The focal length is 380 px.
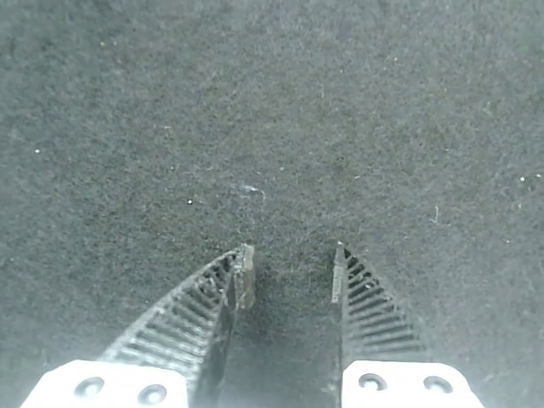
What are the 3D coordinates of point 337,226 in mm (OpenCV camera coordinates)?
(23, 9, 130)

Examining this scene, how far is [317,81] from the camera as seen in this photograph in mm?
131

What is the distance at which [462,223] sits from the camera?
12.7 centimetres

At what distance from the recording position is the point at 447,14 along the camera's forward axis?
130 millimetres

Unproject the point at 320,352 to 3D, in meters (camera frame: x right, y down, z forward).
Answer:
(0.017, 0.051, 0.129)

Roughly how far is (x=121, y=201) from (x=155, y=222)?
0.014 metres

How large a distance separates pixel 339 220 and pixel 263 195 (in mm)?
27

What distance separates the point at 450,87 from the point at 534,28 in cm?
3.5

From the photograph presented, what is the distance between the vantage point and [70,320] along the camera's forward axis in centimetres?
13.3

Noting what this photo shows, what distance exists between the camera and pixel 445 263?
0.415 feet

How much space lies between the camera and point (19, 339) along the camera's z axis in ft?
0.438

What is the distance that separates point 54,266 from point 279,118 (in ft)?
0.306

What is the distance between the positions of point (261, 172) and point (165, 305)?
55 millimetres

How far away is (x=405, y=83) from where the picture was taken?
0.130 metres

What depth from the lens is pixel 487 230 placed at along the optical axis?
0.416 ft

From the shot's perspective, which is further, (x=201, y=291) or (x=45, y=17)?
(x=45, y=17)

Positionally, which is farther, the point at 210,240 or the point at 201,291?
the point at 210,240

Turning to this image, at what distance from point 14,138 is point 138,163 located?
4.5 cm

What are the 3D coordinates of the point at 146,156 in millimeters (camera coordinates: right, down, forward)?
(-42, -14, 134)

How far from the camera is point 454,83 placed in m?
0.129
